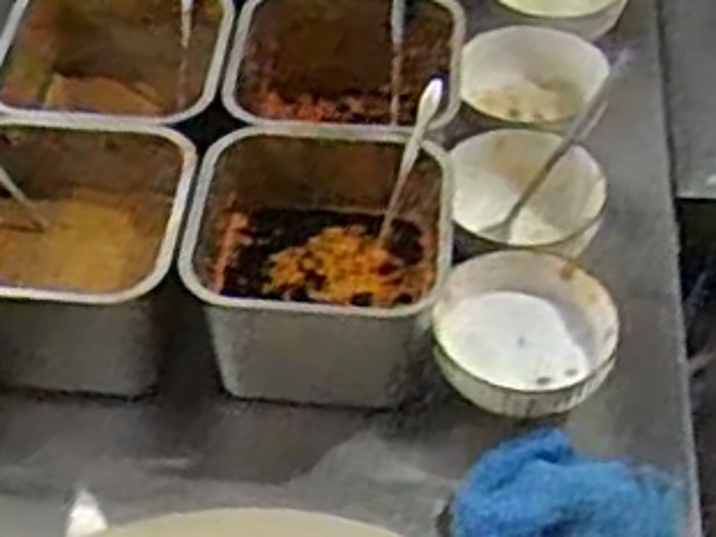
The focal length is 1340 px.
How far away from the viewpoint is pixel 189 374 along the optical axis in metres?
0.853

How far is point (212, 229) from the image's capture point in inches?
34.67

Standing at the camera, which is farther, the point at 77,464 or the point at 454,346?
the point at 77,464

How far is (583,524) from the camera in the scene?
77.7 centimetres

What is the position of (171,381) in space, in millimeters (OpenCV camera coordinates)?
(-120, 72, 858)

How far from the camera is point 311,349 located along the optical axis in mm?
806

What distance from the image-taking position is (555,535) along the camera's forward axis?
776 millimetres

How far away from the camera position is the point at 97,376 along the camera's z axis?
85.3 centimetres

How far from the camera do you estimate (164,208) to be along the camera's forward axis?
90.0 centimetres

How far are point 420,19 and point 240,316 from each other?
12.16 inches

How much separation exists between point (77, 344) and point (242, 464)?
140 mm

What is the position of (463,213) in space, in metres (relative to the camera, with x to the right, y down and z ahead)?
(0.071, -0.037, 0.906)

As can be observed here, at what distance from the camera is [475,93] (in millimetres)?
1027

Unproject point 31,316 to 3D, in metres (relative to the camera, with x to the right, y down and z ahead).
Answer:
(-0.201, 0.030, 0.820)

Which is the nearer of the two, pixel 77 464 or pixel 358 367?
pixel 358 367

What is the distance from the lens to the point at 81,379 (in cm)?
85.4

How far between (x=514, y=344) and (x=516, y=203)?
4.85 inches

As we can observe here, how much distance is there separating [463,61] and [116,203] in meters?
0.279

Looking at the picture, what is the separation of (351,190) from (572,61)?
24.9cm

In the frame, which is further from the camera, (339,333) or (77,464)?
(77,464)

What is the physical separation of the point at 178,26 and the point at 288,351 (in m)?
0.332
